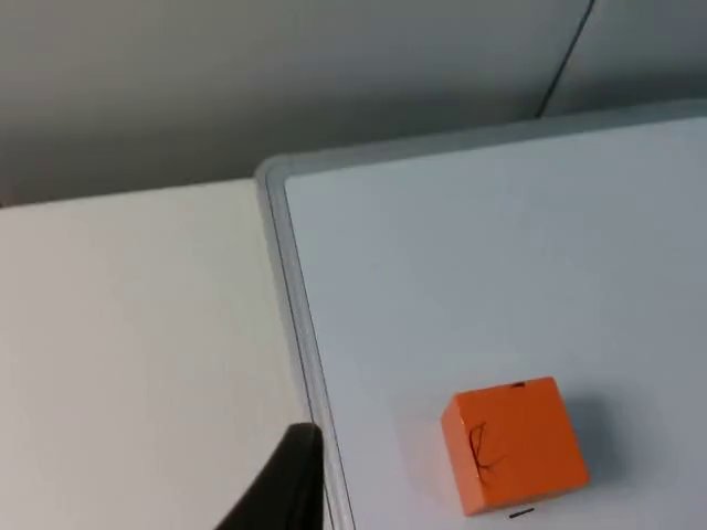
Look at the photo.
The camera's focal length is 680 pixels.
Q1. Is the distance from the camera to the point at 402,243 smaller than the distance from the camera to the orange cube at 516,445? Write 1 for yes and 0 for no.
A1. 0

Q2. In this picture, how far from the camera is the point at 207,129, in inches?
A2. The depth is 19 in.

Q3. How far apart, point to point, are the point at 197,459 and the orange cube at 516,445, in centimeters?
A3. approx 17 cm

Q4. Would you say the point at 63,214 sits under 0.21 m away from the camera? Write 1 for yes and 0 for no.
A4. 0

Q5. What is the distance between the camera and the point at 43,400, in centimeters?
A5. That's 38 cm.

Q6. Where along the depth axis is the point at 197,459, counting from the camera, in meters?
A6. 0.37 m.

